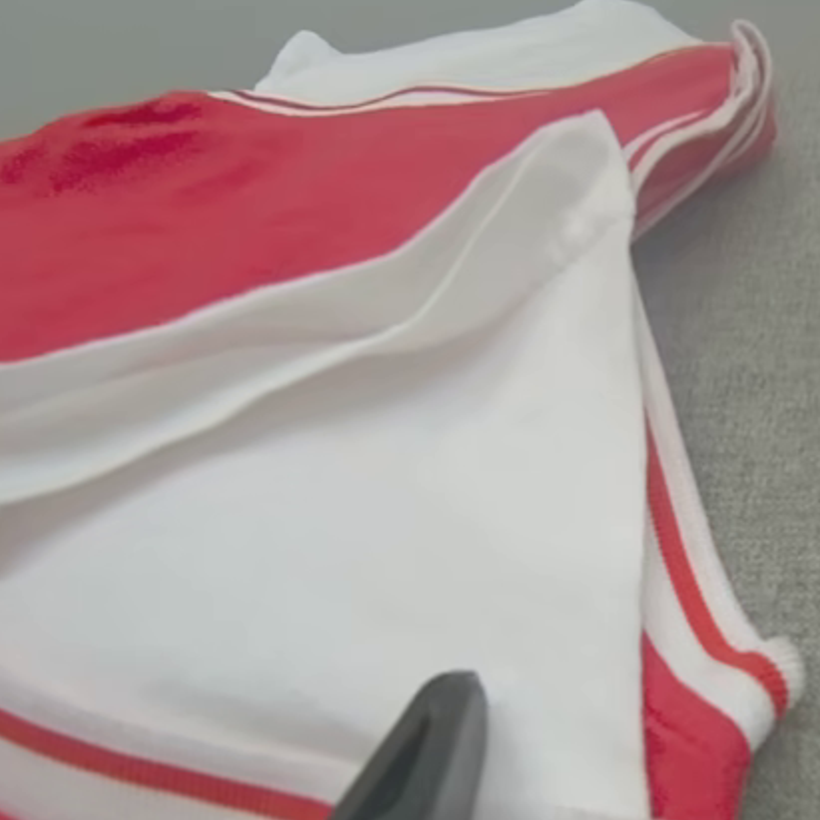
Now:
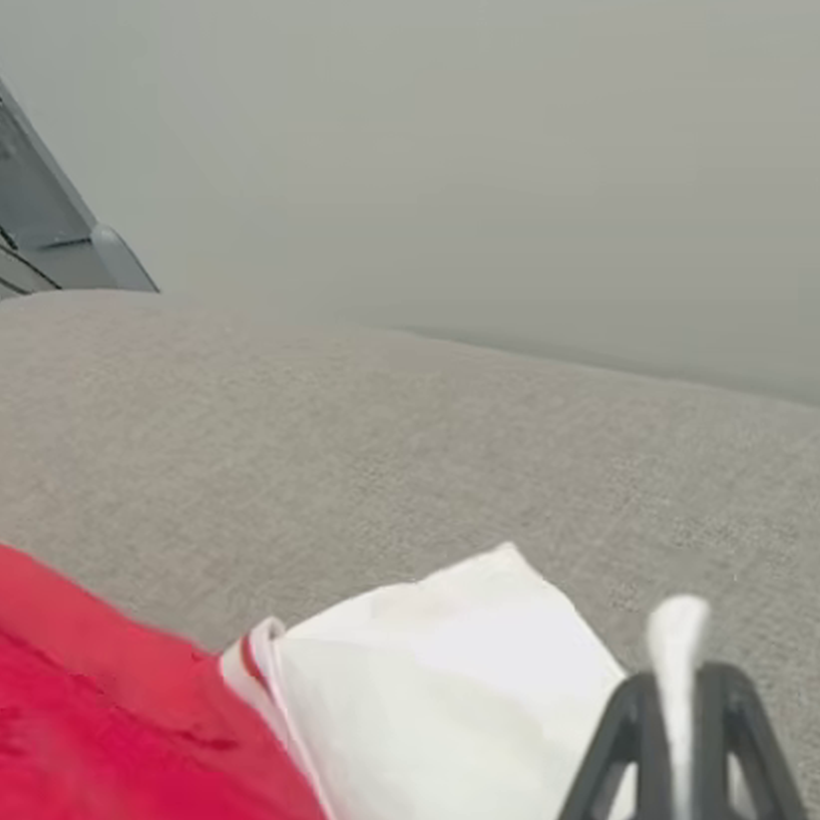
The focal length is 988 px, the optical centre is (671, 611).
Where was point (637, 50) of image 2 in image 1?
out of view
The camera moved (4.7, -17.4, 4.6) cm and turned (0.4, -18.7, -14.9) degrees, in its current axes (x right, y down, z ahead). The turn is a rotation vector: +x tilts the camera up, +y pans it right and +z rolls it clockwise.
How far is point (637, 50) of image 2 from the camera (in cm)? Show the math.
Same point in image 1: out of view, so can't triangulate
Depth ~ 44.7 cm
